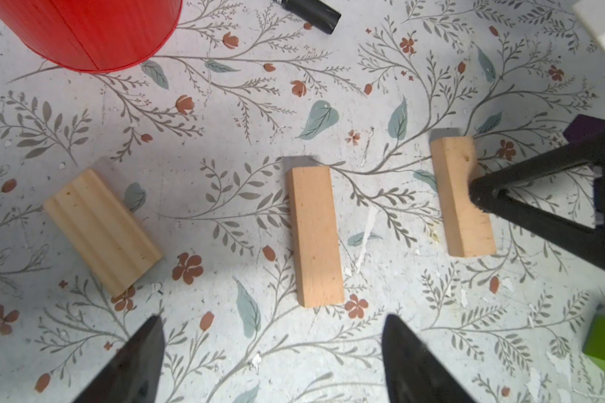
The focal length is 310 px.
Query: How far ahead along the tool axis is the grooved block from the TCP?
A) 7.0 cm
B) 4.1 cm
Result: A)
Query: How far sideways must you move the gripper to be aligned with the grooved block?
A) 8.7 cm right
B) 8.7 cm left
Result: B)
